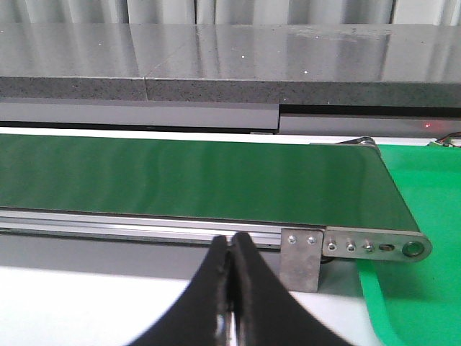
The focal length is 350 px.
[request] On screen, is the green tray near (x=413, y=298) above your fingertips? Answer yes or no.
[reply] no
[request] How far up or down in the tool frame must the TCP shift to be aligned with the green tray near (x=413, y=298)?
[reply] down: 5.6 in
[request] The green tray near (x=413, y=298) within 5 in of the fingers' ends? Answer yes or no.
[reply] no
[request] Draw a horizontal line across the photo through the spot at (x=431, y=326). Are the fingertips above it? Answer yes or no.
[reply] yes
